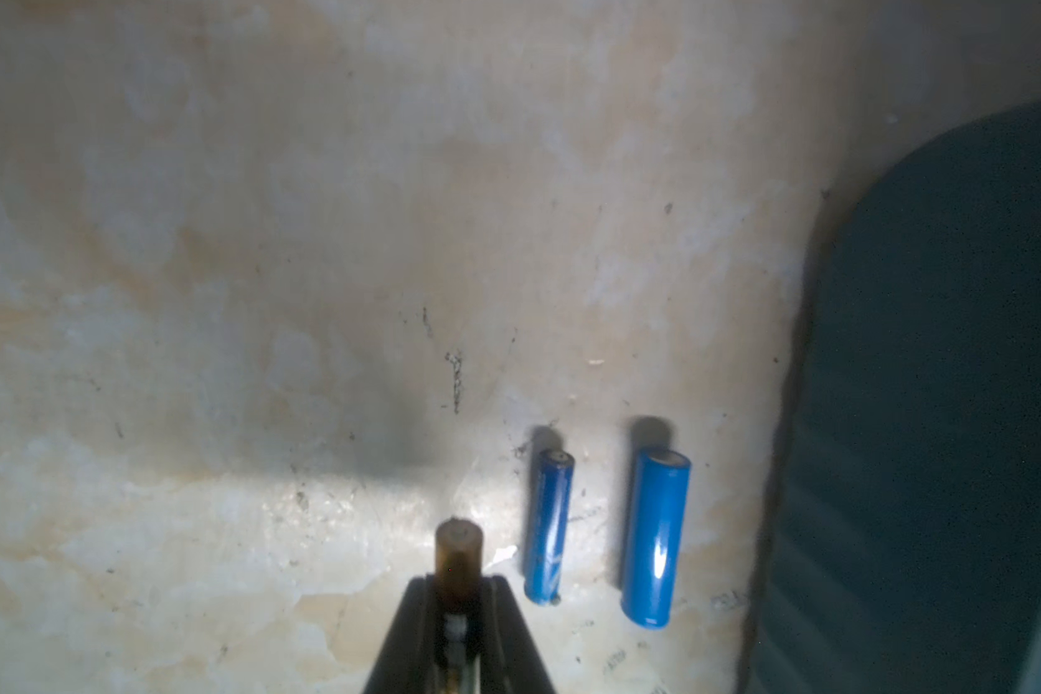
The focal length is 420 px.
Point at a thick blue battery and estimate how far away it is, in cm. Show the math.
Pixel: (664, 468)
Edge pixels: (641, 626), (665, 449)
Span in pixels = √((665 − 641)² + (626 − 449)²) = 179 px
True span ≈ 5.0 cm
Distance = focal length × true span / span in pixels = 420 × 5.0 / 179 = 11.7 cm
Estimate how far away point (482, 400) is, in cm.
11.9
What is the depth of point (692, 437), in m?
0.126
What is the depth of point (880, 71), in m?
0.109
